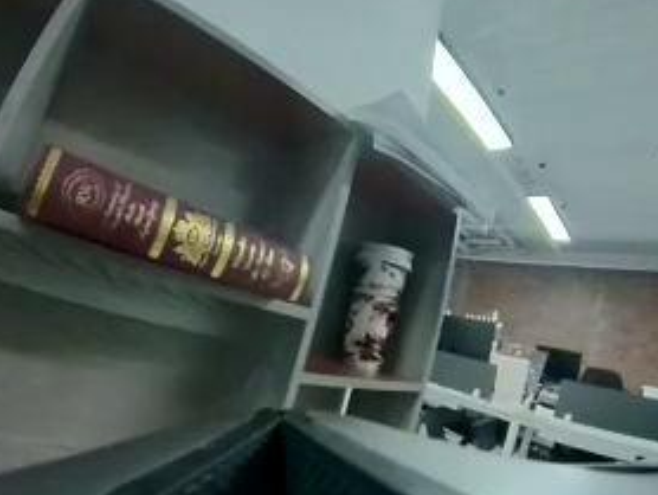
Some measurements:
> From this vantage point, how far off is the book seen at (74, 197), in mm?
186 millimetres.
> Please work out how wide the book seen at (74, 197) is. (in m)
0.042 metres.
